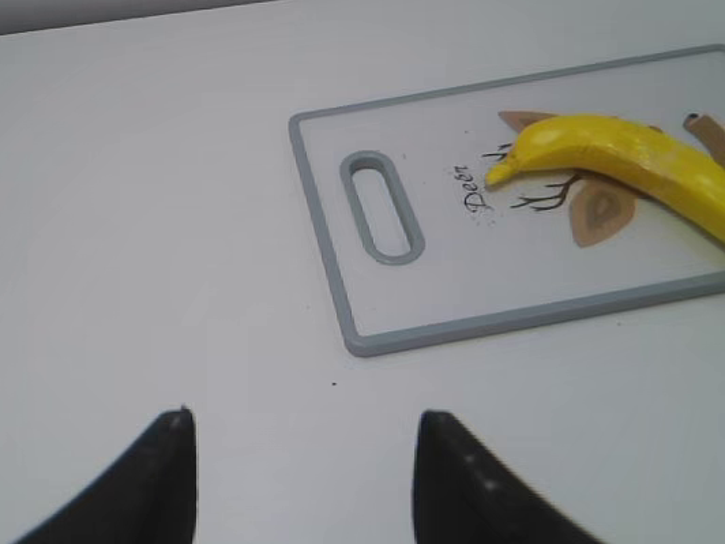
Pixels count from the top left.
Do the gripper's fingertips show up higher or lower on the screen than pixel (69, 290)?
Lower.
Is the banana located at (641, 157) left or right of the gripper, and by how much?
21.8 centimetres to the right.
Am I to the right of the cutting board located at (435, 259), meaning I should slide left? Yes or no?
No.
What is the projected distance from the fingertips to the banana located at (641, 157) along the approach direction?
33.1 centimetres.
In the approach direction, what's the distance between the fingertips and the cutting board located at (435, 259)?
30.4 centimetres.
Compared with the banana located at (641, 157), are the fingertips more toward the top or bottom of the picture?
Bottom.
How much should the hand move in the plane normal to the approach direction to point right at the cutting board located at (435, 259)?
8.7 centimetres to the right, 6.2 centimetres down.
